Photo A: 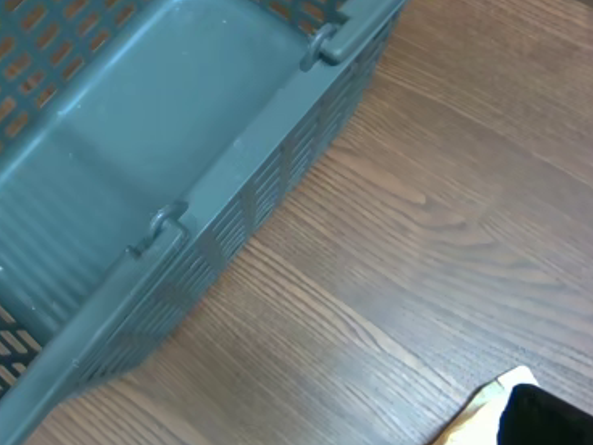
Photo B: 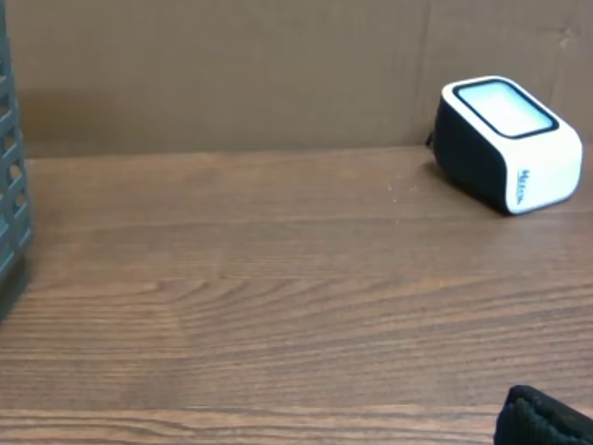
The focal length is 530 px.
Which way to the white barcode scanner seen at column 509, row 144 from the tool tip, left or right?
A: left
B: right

B

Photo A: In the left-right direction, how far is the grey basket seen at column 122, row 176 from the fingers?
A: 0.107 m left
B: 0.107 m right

A

